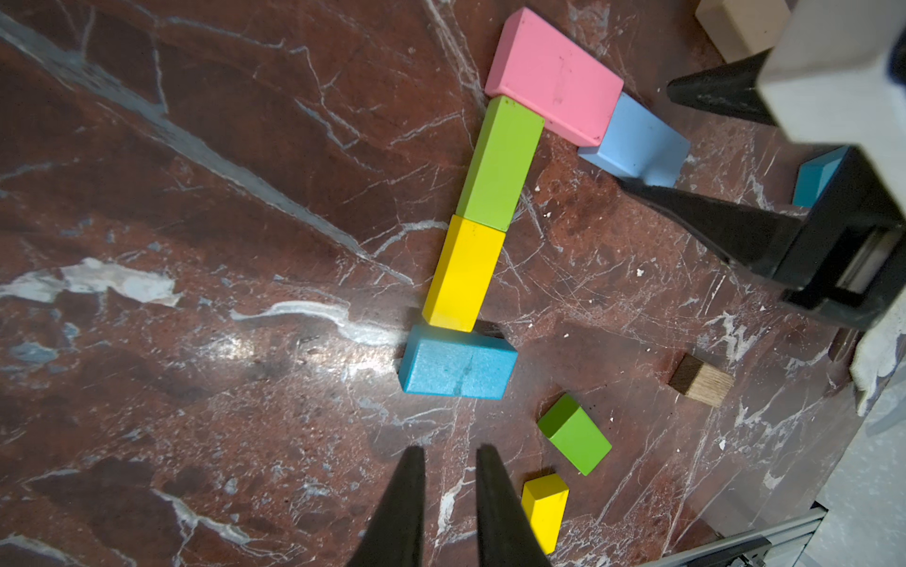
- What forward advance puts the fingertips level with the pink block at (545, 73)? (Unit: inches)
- I'd say 3.8 inches.
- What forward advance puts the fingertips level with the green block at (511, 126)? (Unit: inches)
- I'd say 3.5 inches.
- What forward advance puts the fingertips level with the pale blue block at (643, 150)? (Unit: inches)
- I'd say 4.5 inches.
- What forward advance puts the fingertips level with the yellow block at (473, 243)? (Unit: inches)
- I'd say 3.1 inches.
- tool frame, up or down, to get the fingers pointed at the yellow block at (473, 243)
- For pointing at the yellow block at (473, 243), the required vertical shift in the gripper frame is up.
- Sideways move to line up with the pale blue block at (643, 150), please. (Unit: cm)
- 10.0 centimetres right to line up with the pale blue block at (643, 150).
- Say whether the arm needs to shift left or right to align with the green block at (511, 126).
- The green block at (511, 126)? right.
